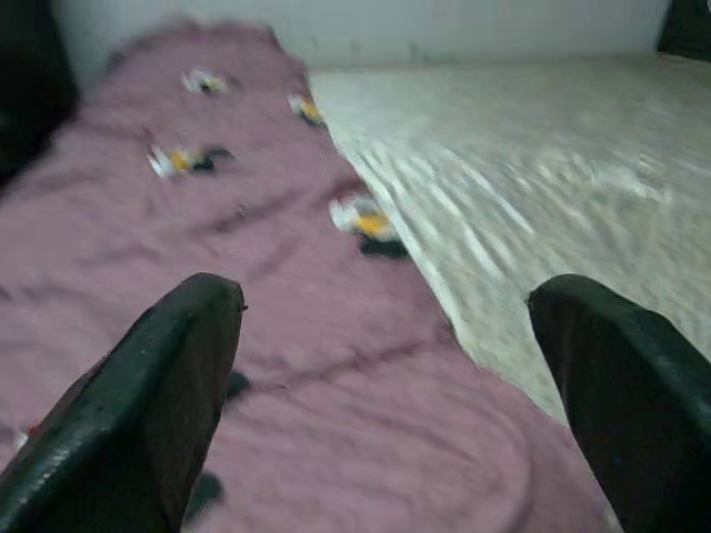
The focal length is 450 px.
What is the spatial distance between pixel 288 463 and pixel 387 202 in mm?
398

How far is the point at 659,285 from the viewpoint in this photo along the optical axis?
0.434 m

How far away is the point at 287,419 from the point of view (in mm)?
275

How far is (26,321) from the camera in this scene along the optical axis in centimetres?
36.2

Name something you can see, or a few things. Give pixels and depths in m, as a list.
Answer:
- quilt (222, 255): 0.447 m

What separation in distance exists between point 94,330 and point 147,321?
32.7cm

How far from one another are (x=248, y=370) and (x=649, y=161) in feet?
2.269

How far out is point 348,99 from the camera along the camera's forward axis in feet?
3.372

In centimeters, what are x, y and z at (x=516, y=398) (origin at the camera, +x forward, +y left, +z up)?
(29.7, -10.5, -8.9)

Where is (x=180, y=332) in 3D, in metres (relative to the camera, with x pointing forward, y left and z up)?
(0.070, 0.028, -0.011)

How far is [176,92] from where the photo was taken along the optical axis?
95.5 cm

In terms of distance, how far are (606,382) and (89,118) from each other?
1.000 meters

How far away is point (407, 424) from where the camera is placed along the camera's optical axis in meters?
0.270

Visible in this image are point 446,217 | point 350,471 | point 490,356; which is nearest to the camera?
point 350,471

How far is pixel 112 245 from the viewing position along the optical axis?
0.462m

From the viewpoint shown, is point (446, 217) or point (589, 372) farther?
point (446, 217)

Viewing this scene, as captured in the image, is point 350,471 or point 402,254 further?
point 402,254

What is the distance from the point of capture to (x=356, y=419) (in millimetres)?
274
